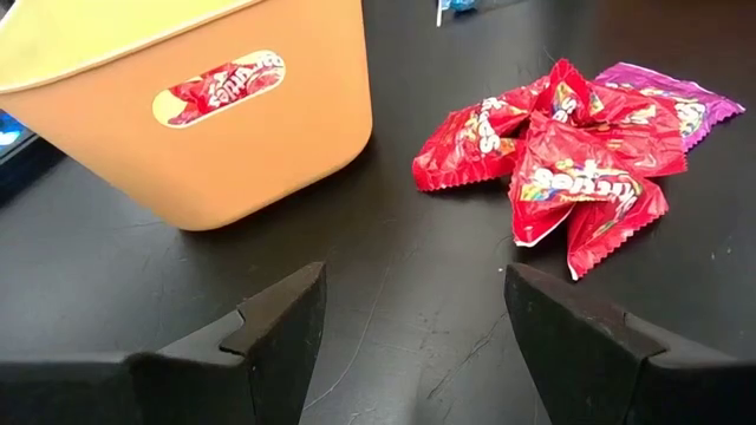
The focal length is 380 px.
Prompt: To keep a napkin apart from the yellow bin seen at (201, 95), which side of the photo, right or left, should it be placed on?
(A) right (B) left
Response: A

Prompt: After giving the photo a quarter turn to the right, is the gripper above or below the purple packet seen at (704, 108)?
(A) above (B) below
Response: A

